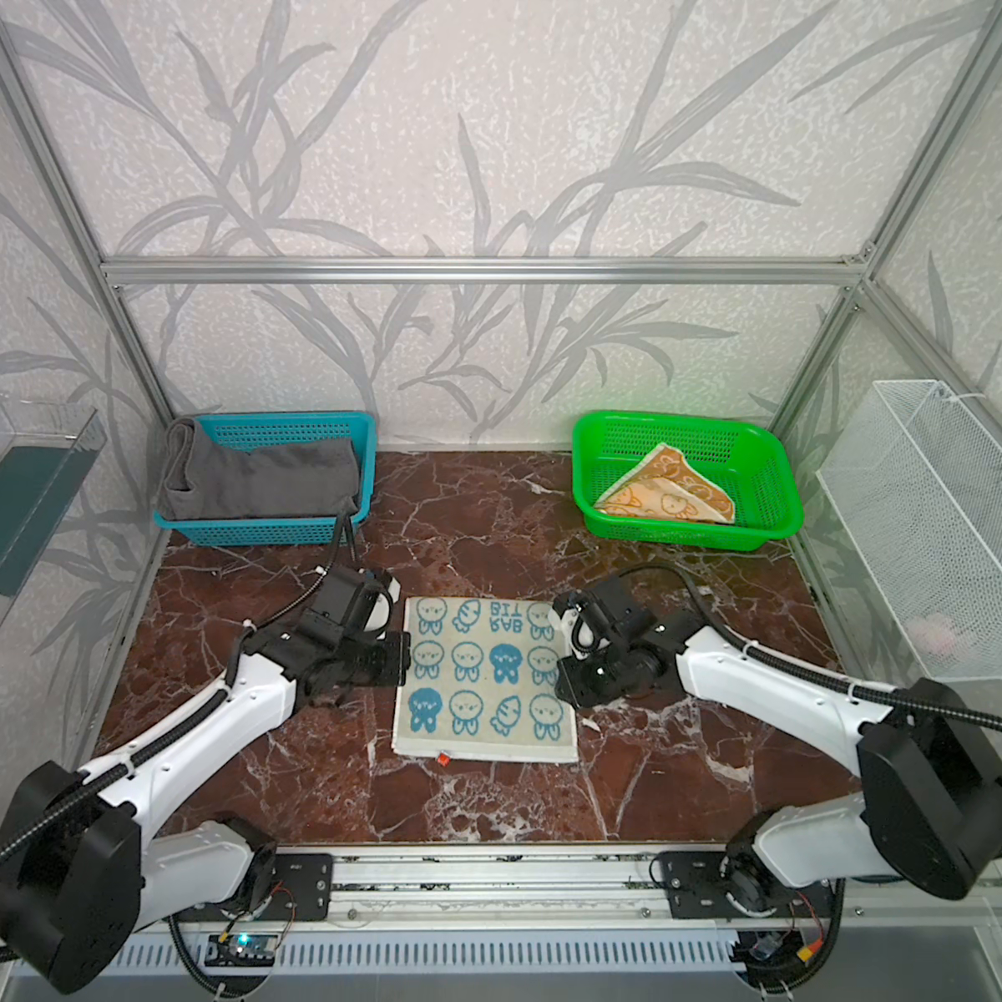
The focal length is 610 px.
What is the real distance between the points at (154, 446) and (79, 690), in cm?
46.5
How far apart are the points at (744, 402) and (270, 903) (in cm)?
114.2
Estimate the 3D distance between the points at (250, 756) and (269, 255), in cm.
74.9
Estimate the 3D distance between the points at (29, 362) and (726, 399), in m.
1.173
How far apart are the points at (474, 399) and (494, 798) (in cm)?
70.4
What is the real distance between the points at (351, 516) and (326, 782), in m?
0.396
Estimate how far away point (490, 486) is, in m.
1.187
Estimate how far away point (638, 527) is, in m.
1.042
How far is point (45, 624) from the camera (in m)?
0.869
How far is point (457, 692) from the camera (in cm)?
90.9
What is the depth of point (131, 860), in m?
0.417
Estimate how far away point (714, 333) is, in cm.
109.3
